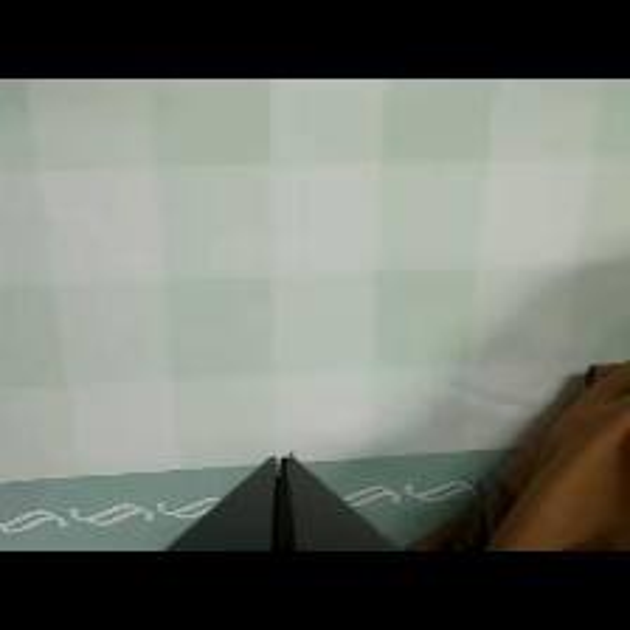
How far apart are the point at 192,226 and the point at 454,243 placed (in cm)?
10.4

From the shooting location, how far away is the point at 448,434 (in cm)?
28.3

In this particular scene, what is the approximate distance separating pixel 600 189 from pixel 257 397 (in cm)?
16.1

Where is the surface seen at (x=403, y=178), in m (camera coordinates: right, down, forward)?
(0.050, -0.066, 0.248)

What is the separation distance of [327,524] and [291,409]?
128mm

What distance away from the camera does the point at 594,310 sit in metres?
0.27

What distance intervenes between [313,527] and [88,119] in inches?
6.33

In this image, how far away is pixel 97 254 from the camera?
23.8cm

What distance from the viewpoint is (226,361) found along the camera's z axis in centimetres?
26.0

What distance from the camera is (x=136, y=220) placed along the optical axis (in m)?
0.24

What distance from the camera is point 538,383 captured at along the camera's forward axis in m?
0.28

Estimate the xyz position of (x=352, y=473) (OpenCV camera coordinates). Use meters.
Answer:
(0.035, 0.055, 0.284)

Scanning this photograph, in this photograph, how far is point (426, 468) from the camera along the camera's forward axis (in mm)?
287

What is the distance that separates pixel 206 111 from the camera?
22.7 centimetres

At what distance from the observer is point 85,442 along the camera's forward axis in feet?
0.86

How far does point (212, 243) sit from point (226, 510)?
12.1 cm

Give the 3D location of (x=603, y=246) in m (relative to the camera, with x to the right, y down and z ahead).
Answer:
(0.136, -0.043, 0.266)

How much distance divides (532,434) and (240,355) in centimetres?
13.6
